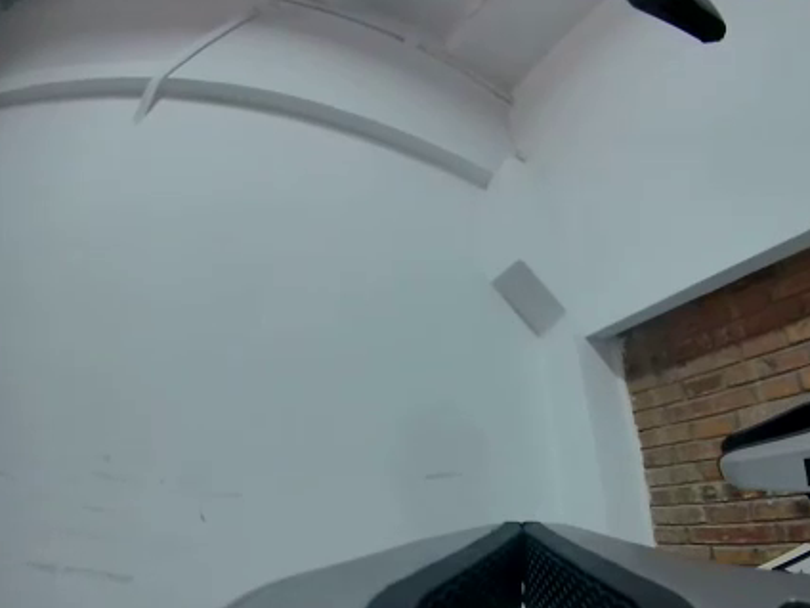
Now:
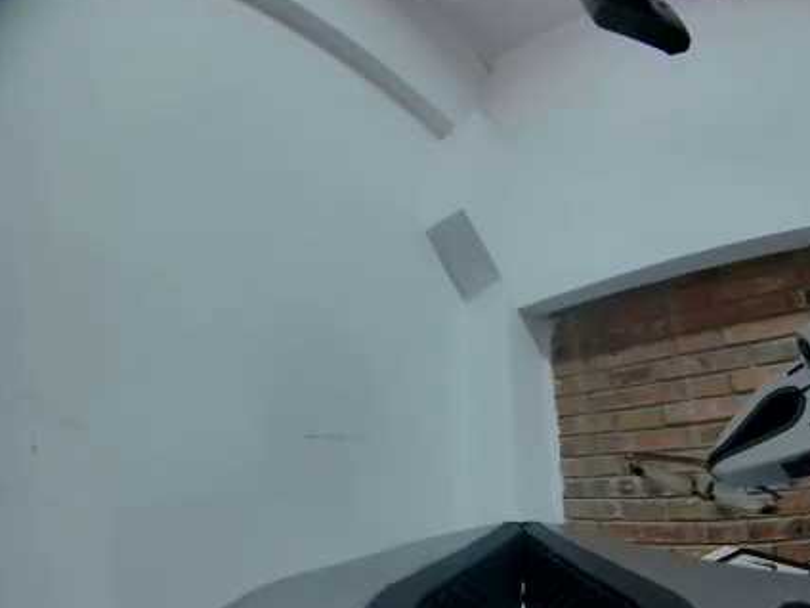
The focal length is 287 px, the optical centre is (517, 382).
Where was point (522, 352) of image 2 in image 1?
[595, 375]
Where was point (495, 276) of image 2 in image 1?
[560, 311]
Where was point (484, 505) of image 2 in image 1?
[577, 519]
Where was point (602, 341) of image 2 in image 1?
[670, 354]
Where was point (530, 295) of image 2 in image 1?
[595, 323]
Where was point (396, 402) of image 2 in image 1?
[492, 439]
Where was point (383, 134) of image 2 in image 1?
[433, 201]
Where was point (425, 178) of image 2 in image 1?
[479, 231]
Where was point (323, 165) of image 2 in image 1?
[393, 247]
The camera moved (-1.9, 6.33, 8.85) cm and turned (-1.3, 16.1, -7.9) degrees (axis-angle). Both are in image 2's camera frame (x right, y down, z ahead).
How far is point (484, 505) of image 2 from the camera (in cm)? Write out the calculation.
In image 1: (577, 519)
Lens distortion: too large to triangulate
Estimated depth ~ 69.1 cm
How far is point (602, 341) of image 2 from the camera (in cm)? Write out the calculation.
In image 1: (670, 354)
Lens distortion: too large to triangulate
Estimated depth ~ 80.7 cm
